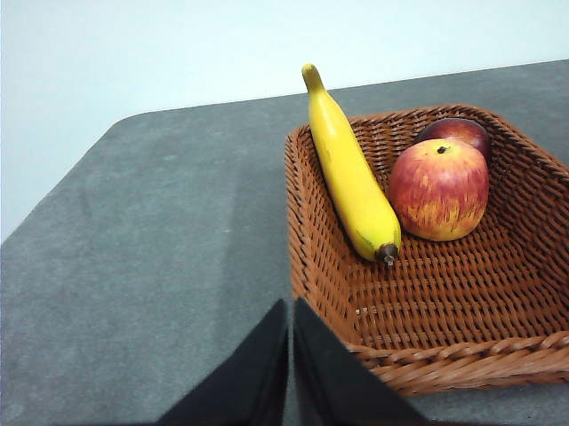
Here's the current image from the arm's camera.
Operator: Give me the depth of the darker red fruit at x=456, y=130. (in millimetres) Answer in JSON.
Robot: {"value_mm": 328}
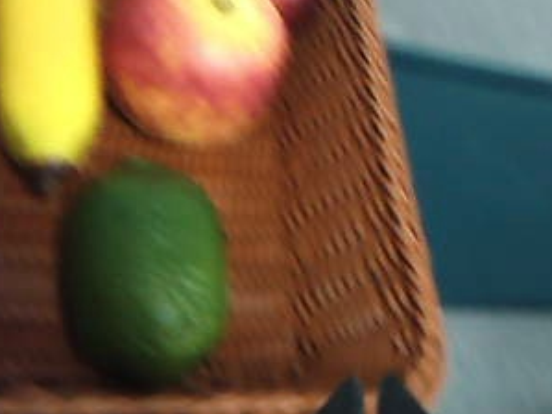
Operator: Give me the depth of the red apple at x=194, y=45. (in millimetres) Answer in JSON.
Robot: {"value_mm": 320}
